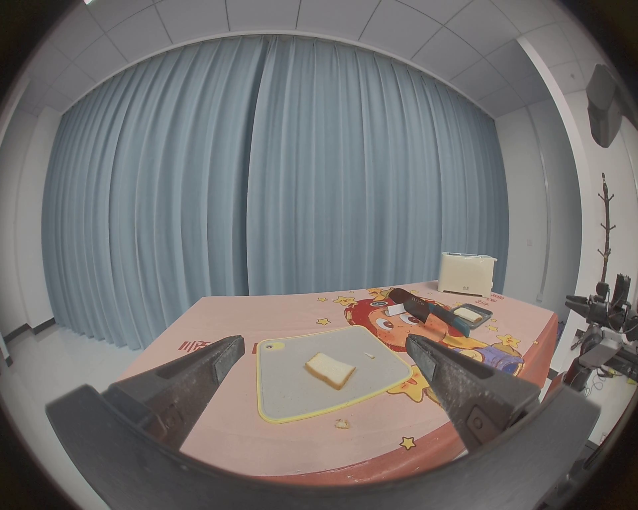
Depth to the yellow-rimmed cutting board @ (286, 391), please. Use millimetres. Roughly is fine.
216 mm
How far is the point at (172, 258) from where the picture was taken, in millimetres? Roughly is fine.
978 mm
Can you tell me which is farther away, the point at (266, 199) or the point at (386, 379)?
the point at (266, 199)
